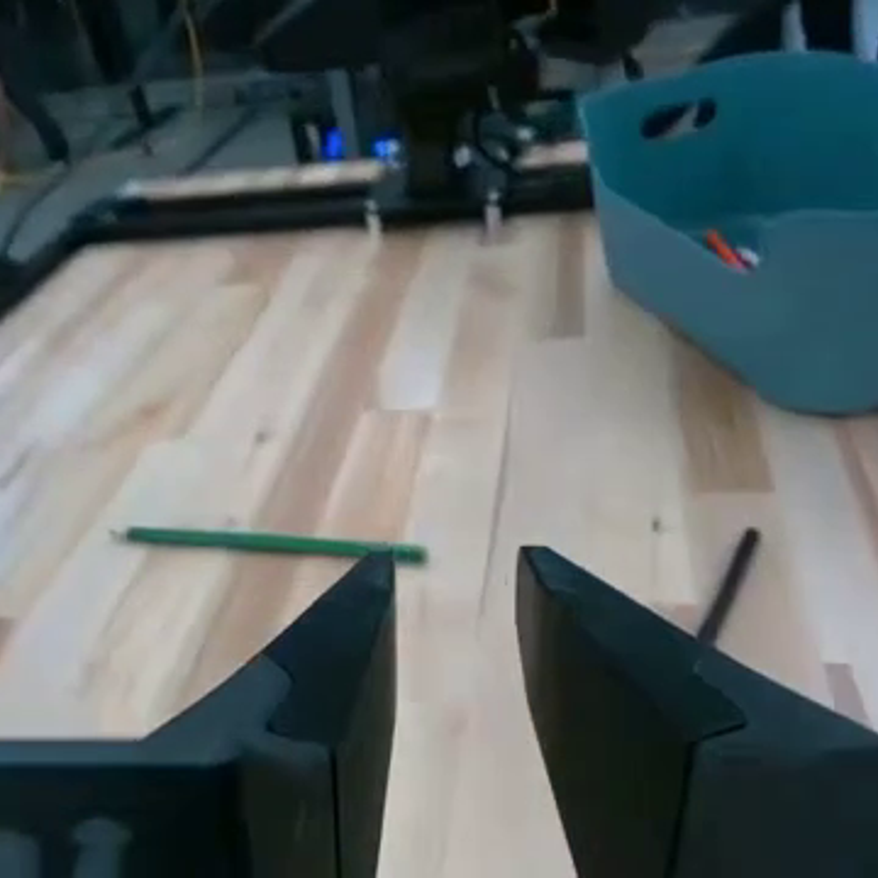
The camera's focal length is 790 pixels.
Starting above the grey-green pencil at (274, 547), does the gripper need to move left in the image to reach the dark pencil at (725, 586)?
Answer: no
If a tool must reach the grey-green pencil at (274, 547) from the side not facing the dark pencil at (725, 586), is that right or left, from the camera's view?
Answer: left
Rotating the image by a half turn, which half holds the teal bin at (859, 220), right or left?
Answer: left
